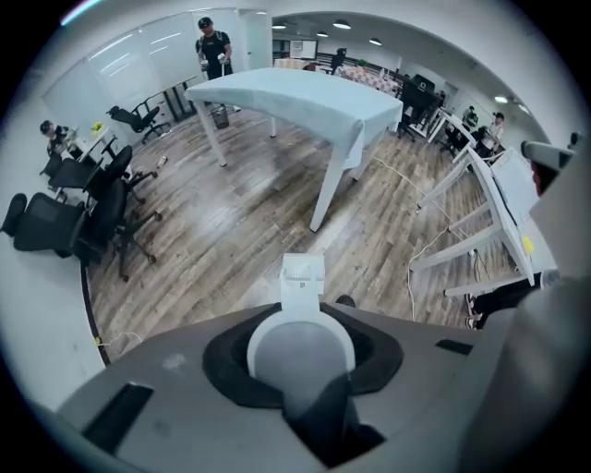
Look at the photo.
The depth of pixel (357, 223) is 104.2 centimetres.
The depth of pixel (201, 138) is 143.1 centimetres.
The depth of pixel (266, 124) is 158.0 centimetres.
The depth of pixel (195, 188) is 107.8 centimetres.
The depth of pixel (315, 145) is 141.6 centimetres.
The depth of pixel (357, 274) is 88.2 centimetres.
